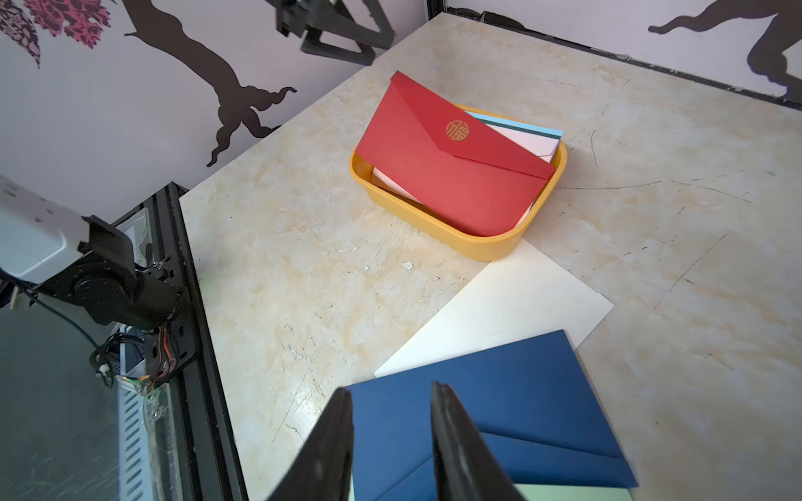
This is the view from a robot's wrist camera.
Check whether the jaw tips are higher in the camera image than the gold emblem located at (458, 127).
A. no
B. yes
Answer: A
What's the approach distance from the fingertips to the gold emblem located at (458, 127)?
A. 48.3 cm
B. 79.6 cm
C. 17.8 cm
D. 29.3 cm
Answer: D
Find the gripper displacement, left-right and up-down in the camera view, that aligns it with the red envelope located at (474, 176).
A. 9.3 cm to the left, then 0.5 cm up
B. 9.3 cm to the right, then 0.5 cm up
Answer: B
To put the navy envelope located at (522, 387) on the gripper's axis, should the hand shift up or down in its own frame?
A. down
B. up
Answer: A
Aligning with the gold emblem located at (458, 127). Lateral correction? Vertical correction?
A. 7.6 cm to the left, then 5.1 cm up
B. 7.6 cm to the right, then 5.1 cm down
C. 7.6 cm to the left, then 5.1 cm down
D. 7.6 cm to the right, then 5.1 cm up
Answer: D
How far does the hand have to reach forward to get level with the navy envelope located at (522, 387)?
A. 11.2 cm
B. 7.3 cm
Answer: A
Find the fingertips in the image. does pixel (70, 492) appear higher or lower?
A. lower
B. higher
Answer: A
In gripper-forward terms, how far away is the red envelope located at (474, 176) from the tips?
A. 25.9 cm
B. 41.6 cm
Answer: A
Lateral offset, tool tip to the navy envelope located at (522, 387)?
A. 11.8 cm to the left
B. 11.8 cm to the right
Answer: B
